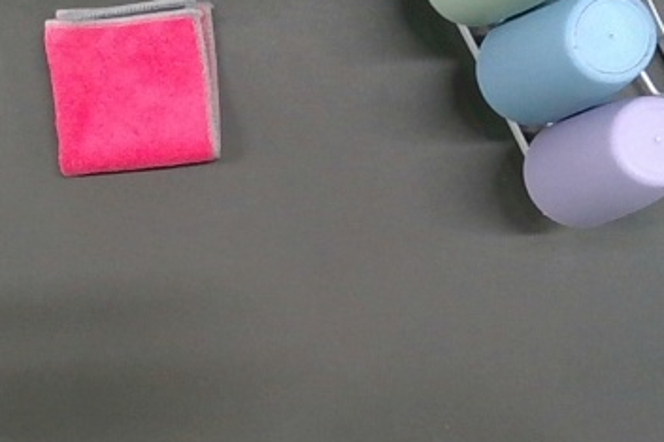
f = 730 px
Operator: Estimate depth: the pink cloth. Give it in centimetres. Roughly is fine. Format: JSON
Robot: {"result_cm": 54}
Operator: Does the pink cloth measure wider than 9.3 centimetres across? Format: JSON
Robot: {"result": true}
